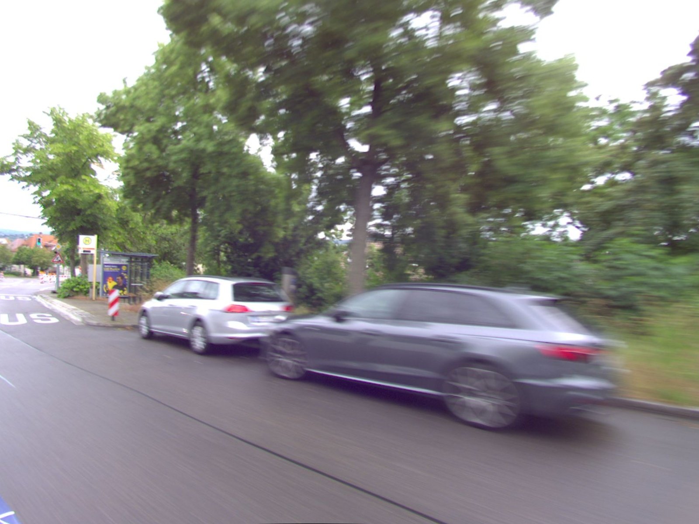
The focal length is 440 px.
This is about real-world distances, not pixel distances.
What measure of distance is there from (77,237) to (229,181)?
55.8ft

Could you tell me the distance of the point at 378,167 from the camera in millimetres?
9620

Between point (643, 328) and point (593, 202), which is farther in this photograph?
point (593, 202)

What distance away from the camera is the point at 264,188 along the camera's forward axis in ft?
43.1

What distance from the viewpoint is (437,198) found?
13185mm

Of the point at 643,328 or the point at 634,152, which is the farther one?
the point at 634,152

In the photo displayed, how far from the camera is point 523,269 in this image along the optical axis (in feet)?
38.9

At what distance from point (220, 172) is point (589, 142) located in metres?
9.60

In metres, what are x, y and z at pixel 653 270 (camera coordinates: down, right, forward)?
(0.16, 6.01, 9.17)

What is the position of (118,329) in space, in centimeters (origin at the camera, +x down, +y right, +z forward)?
(186, -655, 1184)

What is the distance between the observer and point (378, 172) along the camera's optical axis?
9608 mm

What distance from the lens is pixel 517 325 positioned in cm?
440

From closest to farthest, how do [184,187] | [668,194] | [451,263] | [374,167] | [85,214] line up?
[374,167]
[668,194]
[184,187]
[451,263]
[85,214]

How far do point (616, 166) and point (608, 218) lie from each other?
2329 mm

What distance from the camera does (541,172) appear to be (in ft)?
25.7

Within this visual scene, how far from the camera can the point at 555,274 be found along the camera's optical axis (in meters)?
10.1

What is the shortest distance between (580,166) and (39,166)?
25.3 metres

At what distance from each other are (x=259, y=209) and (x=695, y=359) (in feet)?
37.3

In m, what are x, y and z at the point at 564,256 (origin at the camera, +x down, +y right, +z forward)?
(-0.13, 5.09, 10.85)

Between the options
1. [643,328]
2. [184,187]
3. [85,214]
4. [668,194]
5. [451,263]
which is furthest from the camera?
[85,214]

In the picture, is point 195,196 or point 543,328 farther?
point 195,196

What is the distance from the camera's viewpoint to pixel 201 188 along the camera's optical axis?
1404cm

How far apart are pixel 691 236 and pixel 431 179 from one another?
19.2ft
